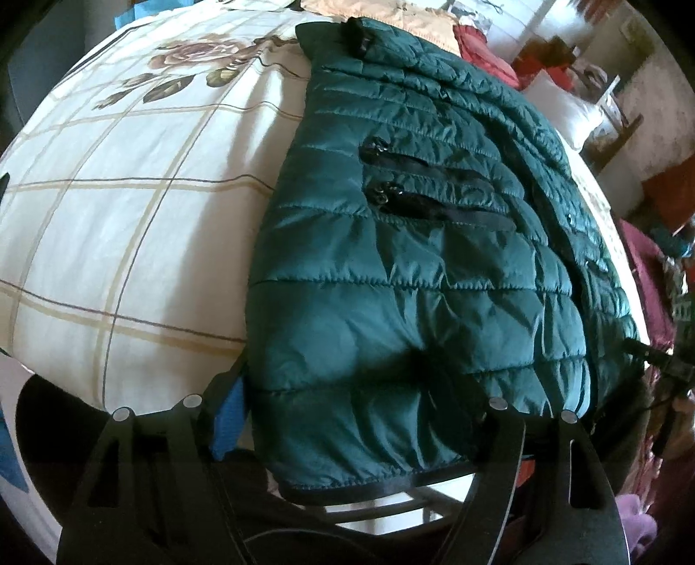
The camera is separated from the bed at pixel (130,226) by 12.3 cm.
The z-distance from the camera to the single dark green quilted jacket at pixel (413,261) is 12.2 cm.
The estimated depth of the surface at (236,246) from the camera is 13.7 cm.
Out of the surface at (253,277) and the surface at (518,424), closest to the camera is the surface at (518,424).
